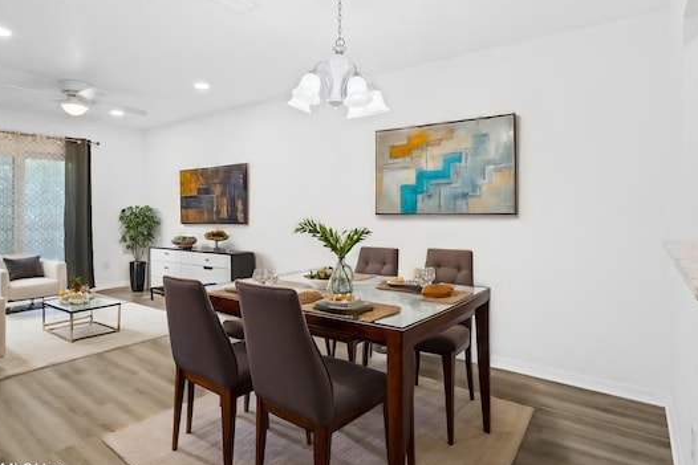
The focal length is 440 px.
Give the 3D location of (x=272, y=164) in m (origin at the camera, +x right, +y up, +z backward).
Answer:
(-0.93, 0.83, -5.26)

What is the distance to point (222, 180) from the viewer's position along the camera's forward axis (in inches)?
230

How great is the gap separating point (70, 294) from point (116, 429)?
228cm

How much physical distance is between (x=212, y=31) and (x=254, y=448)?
287 cm

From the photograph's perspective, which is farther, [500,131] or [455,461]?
[500,131]

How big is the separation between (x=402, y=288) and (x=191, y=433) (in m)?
1.46

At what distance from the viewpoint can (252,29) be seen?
10.5ft

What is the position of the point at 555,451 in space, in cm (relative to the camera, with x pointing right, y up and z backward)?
(108, -115, -237)

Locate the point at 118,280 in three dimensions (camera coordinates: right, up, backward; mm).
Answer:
(-3730, -763, -7021)

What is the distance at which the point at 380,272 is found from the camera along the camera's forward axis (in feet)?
11.5

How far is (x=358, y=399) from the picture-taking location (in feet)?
6.22

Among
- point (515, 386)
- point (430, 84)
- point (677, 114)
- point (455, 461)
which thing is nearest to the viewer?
point (455, 461)

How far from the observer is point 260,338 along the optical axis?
1.84 meters

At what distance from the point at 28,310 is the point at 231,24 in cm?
458

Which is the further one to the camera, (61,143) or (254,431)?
(61,143)

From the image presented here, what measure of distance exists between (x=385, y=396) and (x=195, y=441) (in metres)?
1.14

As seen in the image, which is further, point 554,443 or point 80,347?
point 80,347

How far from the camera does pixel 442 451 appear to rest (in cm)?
235

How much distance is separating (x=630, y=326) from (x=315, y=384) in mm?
2470

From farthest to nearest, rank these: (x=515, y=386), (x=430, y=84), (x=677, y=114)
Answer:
(x=430, y=84) > (x=515, y=386) > (x=677, y=114)

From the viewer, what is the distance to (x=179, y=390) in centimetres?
231

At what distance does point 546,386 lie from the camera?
325 cm

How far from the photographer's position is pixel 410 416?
6.12 ft
